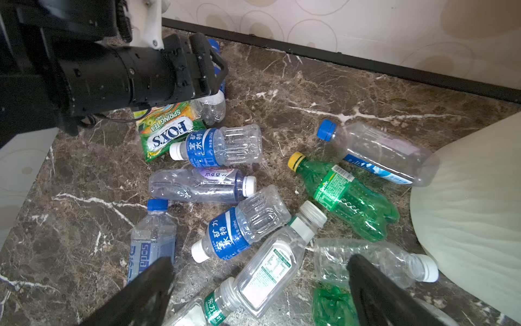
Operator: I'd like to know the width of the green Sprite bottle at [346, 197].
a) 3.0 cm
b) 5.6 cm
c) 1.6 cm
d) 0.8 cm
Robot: b) 5.6 cm
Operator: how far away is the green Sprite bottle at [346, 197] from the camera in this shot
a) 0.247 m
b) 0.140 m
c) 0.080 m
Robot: a) 0.247 m
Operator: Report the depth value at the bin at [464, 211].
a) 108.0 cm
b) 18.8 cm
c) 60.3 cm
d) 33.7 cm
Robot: b) 18.8 cm
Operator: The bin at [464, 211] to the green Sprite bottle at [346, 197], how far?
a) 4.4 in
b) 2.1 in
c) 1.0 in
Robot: a) 4.4 in
